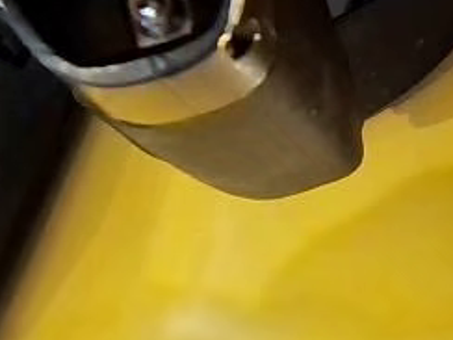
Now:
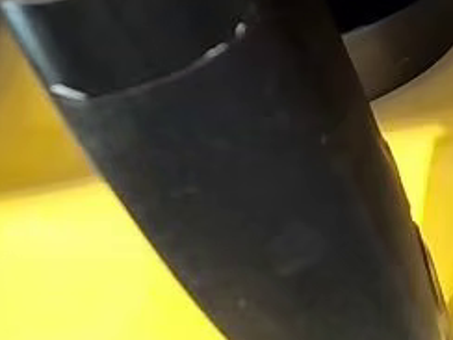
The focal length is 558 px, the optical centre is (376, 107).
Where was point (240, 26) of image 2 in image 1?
moved
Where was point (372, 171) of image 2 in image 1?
on the gripper
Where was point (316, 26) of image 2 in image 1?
on the gripper
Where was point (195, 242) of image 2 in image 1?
on the gripper
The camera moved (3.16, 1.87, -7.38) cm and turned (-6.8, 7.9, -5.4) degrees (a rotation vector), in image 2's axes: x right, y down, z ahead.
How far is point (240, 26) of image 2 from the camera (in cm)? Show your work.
Match in image 1: it moved, so can't triangulate
Depth by eye ~ 5.5 cm
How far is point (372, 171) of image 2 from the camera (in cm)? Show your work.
Match in image 1: it moves with the camera, so can't triangulate
Depth by eye ~ 6.9 cm
